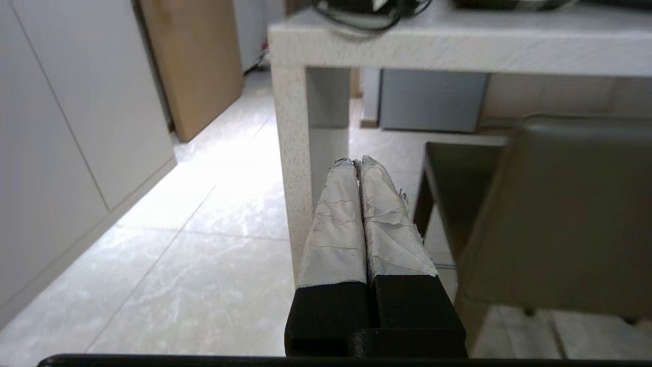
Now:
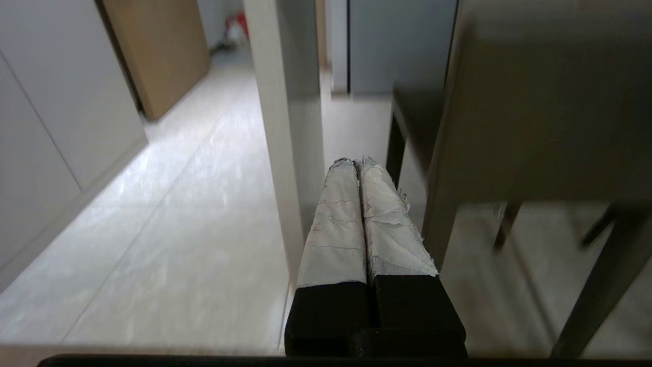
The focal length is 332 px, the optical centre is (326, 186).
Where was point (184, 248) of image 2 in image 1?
[199, 280]
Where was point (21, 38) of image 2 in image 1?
[68, 66]
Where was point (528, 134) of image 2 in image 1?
[584, 239]
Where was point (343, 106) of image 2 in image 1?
[371, 136]
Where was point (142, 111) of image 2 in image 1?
[174, 131]
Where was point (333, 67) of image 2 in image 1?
[364, 97]
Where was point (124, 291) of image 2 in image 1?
[136, 322]
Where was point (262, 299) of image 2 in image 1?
[273, 347]
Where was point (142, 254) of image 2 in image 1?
[158, 283]
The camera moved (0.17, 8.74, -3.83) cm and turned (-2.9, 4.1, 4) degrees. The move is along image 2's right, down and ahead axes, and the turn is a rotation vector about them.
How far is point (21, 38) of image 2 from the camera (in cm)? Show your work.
In image 1: (68, 66)
Lens distortion: small
Without the rotation = (68, 66) rotated by (2.9, -4.1, -4) degrees = (13, 59)
Parallax in y = 59 - 38 = 21 px
Pixels from centre = 59 - 186 = -127 px
Depth = (focal length · move down - pixels from centre · move ahead) / parallax = (332 · 8.74 - (-127) · (-3.83)) / 21 = (2901.68 - 486.41) / 21 = 2415.27 / 21 = 115.0 cm
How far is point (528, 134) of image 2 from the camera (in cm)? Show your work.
In image 1: (584, 239)
Lens distortion: small
Without the rotation = (584, 239) rotated by (2.9, -4.1, -4) degrees = (549, 203)
Parallax in y = 203 - 134 = 69 px
Pixels from centre = 203 - 186 = 17 px
Depth = (focal length · move down - pixels from centre · move ahead) / parallax = (332 · 8.74 - 17 · (-3.83)) / 69 = (2901.68 - (-65.11)) / 69 = 2966.79 / 69 = 43.0 cm
